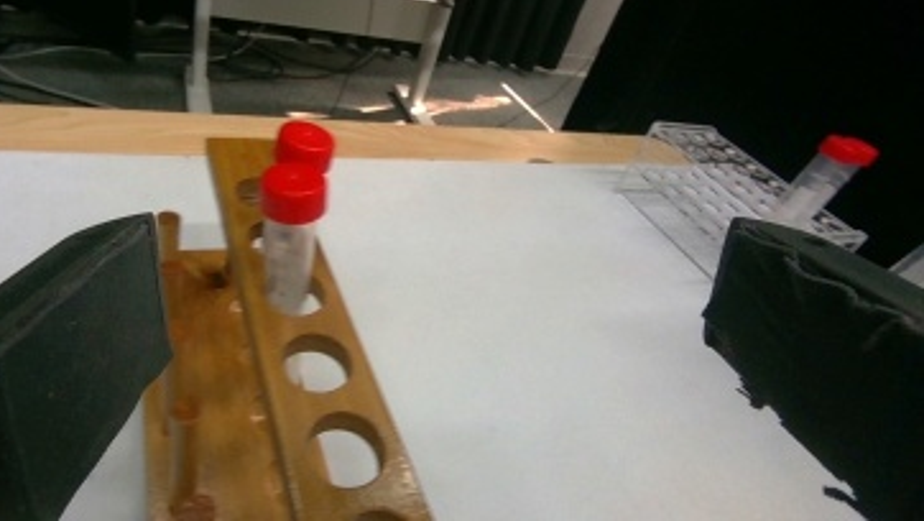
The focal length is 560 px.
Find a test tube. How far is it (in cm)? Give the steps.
Pixel: (846, 154)
Edge pixels: (805, 167), (833, 195)
Span in the image = sqrt((833 - 805)**2 + (195 - 167)**2) = 40 px
Physical span ~ 2.7 cm
Depth = focal length * physical span / span in the image = 560 * 2.7 / 40 = 37.8 cm
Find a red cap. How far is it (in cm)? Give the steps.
Pixel: (294, 182)
Edge pixels: (261, 194), (325, 194)
Span in the image = 325 - 261 = 64 px
Physical span ~ 1.9 cm
Depth = focal length * physical span / span in the image = 560 * 1.9 / 64 = 16.6 cm
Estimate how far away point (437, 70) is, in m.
2.37
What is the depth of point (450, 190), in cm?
44.7
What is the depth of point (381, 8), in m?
1.77
